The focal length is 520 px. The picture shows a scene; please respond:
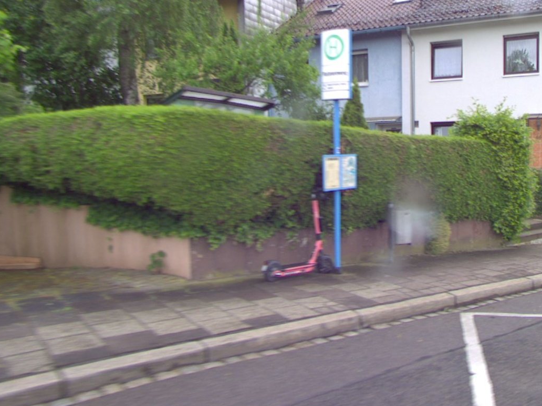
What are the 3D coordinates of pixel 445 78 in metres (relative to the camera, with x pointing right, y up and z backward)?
(6.11, 4.20, -17.45)

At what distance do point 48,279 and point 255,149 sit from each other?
301 cm

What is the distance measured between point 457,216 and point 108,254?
591 cm

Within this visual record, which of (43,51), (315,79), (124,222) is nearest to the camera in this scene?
(124,222)

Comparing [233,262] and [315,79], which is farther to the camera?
[315,79]

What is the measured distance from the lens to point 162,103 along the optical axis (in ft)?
23.3

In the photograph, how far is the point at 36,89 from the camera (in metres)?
15.2

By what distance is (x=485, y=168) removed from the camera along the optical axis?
31.2ft

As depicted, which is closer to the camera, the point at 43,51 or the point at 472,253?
the point at 472,253

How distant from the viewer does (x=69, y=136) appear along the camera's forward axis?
7.04 metres

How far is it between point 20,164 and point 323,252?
4.46 meters

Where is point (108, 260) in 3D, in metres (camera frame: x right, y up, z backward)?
(-2.25, -0.77, -7.79)

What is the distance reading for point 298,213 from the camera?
7419mm

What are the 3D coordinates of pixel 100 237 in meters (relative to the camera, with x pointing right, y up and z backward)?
(-2.39, -0.46, -7.85)

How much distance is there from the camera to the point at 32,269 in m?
8.56

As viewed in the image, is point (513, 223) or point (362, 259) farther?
point (513, 223)

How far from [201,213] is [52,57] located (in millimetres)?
10045

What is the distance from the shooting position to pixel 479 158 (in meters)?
9.42

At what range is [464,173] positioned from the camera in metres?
9.23

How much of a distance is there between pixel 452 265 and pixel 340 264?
1802mm

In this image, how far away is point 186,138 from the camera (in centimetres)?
610

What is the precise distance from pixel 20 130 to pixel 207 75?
586cm

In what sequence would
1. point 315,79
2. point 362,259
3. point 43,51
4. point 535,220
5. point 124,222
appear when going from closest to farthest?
point 124,222 < point 362,259 < point 535,220 < point 43,51 < point 315,79
